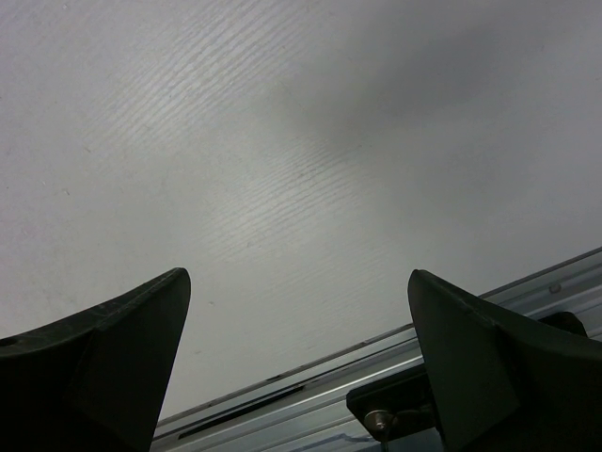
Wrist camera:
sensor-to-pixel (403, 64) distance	20.3 centimeters
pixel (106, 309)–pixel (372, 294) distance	20.9 centimeters
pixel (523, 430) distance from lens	7.1 centimeters
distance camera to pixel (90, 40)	20.8 centimeters
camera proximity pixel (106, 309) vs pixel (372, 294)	pixel (106, 309)
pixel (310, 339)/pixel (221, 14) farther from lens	pixel (310, 339)
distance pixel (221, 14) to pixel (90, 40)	7.8 centimeters
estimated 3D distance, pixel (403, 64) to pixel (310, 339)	21.3 centimeters
